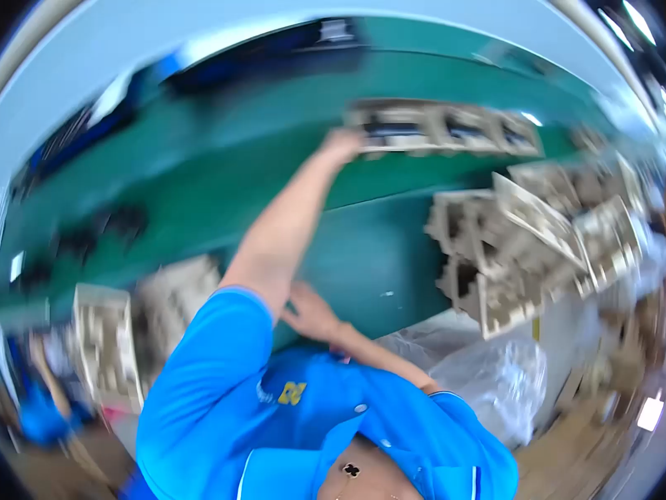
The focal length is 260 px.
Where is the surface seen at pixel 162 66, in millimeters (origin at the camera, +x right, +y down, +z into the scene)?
(-485, -520, 457)

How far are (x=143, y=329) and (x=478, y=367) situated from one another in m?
0.901

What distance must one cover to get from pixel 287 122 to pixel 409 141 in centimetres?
40.5

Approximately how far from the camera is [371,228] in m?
0.655

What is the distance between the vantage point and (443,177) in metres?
0.746

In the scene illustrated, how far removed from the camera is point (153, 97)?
49.9 centimetres

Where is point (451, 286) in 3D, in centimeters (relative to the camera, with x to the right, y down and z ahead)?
(28.2, 8.6, 55.8)

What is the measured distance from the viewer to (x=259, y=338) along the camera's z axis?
8.41 inches

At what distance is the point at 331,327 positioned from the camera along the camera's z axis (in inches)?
17.03

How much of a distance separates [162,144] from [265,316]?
625 millimetres

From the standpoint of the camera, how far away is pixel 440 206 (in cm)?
54.7

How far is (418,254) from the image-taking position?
0.647m

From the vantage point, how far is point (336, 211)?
663 millimetres

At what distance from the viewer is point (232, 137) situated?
2.143 feet

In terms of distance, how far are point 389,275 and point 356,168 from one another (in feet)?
1.009

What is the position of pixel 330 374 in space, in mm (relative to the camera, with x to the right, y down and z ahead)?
(-4, 134, 253)

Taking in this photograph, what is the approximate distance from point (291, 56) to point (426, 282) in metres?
0.782
